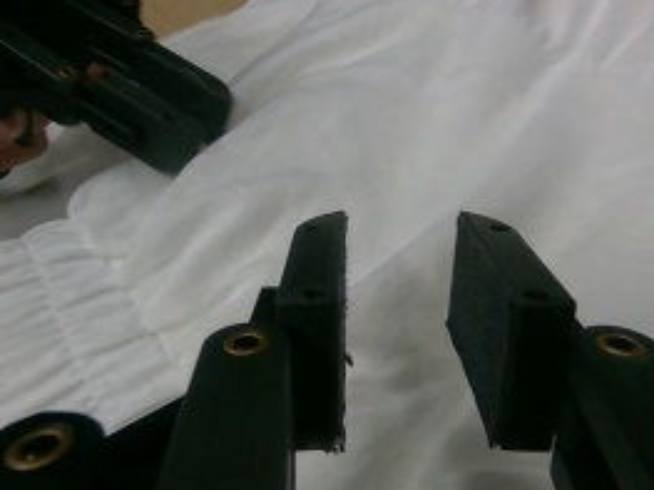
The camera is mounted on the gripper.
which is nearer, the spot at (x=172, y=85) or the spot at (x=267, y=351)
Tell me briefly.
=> It looks like the spot at (x=267, y=351) is nearer.
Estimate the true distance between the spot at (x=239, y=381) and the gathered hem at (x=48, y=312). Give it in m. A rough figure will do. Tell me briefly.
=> 0.21m
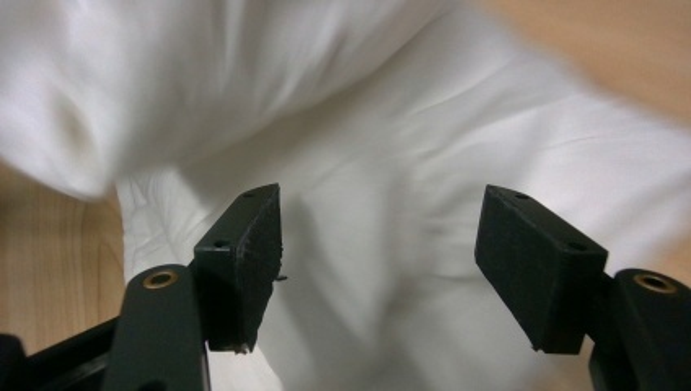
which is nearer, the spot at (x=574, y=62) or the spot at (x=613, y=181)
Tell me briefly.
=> It looks like the spot at (x=613, y=181) is nearer.
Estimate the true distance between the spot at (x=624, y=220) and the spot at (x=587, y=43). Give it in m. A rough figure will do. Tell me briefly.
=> 0.14m
